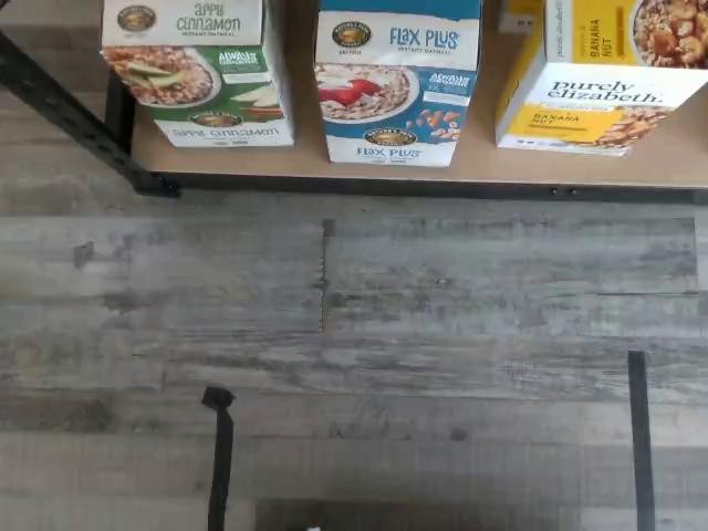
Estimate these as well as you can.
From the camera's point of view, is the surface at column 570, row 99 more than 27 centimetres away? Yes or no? yes
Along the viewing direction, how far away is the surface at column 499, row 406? about 73.7 centimetres
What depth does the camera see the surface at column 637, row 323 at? about 74.5 centimetres
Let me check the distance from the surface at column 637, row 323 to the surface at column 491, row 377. about 17.3 centimetres
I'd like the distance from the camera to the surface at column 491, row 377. about 74.1 centimetres
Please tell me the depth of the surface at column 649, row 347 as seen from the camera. about 74.1 centimetres
